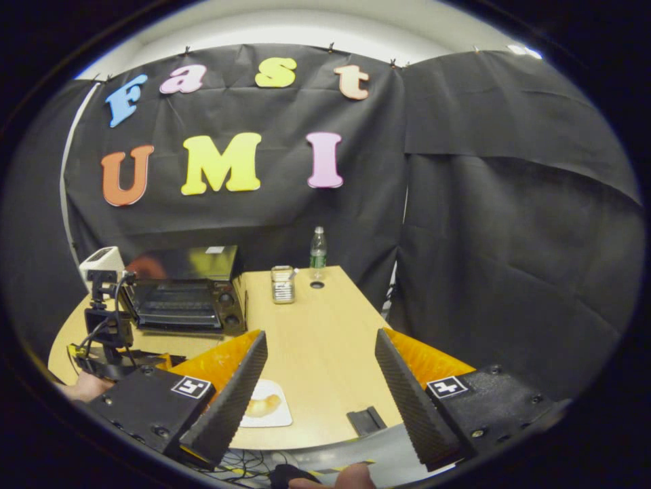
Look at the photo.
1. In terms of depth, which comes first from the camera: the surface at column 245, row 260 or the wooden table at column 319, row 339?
The wooden table at column 319, row 339.
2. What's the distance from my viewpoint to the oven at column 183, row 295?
Around 52.7 cm.
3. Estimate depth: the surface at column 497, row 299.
Around 62.5 cm.
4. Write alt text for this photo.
A gripper reaches over a table with a toaster oven and a bottle, in front of a black curtain with colourful letters.
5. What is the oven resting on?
A light wooden table
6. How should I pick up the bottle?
Grip it gently around its sides, keeping it upright
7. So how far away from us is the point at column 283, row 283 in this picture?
Around 65.7 cm.
